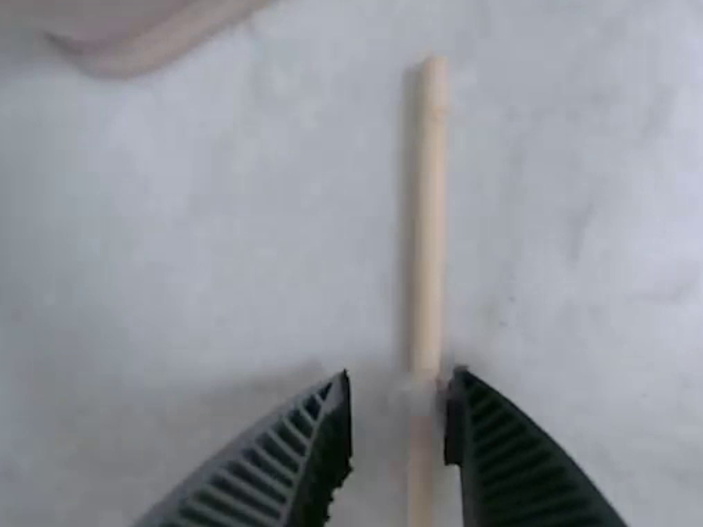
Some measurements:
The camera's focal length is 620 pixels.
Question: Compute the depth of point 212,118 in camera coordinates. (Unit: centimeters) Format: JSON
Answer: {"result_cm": 14.1}

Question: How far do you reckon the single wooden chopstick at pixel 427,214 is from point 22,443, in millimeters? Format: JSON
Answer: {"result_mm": 114}

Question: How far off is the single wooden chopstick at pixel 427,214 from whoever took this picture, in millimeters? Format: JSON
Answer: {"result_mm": 138}

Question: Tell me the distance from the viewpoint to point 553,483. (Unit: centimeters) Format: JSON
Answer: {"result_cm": 9.4}

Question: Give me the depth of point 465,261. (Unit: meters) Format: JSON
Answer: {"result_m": 0.139}

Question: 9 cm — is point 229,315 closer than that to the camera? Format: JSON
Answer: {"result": false}

